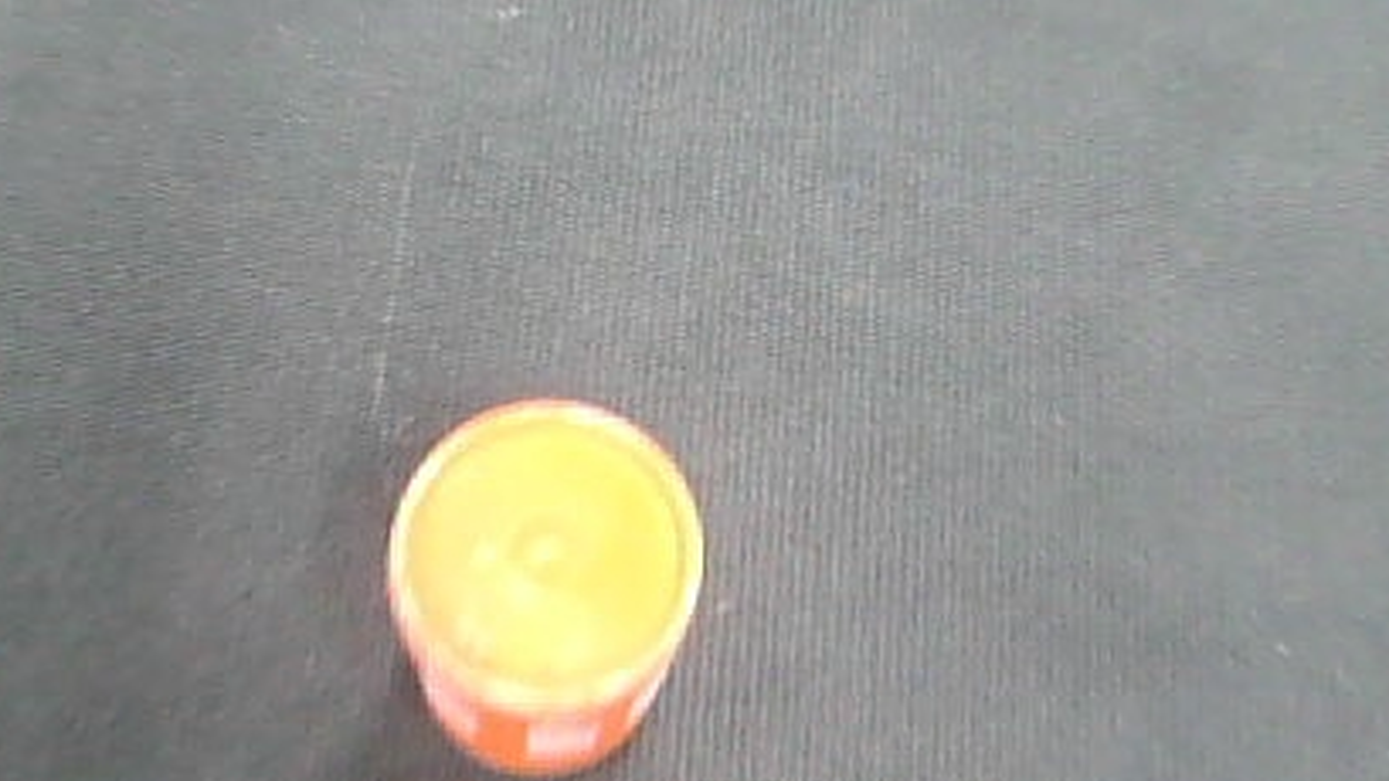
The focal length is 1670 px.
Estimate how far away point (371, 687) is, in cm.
31.0
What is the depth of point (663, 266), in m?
0.34
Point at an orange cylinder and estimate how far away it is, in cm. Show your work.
Position in the image: (548, 538)
Edge pixels: (398, 513), (674, 651)
Apparent size = √((674 - 398)² + (651 - 513)²) = 309 px
Physical size ≈ 4.5 cm
Depth = focal length × physical size / apparent size = 1670 × 4.5 / 309 = 24.3 cm
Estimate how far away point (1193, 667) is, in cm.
31.9
